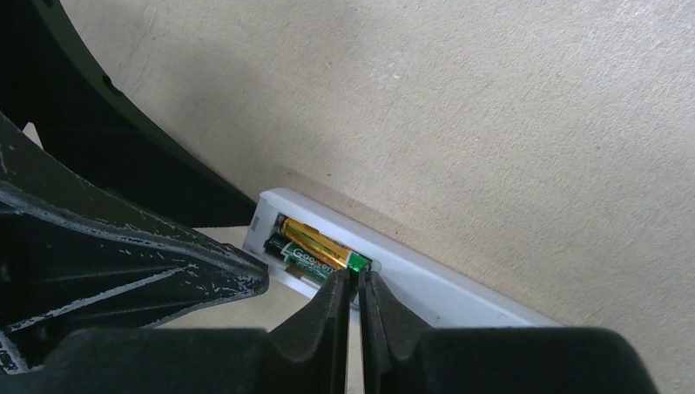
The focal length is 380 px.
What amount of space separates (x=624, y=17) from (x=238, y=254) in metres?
0.163

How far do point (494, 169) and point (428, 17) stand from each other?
0.066 metres

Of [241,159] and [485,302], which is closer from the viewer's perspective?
[485,302]

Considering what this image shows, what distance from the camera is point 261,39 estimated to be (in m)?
0.173

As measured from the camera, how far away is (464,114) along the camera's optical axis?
15.1 centimetres

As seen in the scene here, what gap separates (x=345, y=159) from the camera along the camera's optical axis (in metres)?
0.171

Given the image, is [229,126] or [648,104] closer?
[648,104]

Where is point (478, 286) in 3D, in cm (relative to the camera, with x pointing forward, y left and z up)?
(15.7, -5.5, -3.8)

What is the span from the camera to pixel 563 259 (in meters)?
0.149

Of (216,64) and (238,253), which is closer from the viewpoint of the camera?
(238,253)

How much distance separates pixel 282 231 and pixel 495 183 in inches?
3.61

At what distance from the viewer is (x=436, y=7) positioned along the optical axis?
0.148m

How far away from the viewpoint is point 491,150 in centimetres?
15.0

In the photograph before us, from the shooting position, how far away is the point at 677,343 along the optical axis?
0.141 meters

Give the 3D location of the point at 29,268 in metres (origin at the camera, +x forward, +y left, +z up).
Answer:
(0.113, 0.094, -0.021)

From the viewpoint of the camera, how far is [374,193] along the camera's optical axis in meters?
0.169

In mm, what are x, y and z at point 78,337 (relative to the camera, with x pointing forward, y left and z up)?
(34, 24, -12)

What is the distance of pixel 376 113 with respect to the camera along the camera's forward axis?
16.3 centimetres

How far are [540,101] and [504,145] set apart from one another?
20mm

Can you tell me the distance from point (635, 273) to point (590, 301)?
0.019 m

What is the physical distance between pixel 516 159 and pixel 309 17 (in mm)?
105
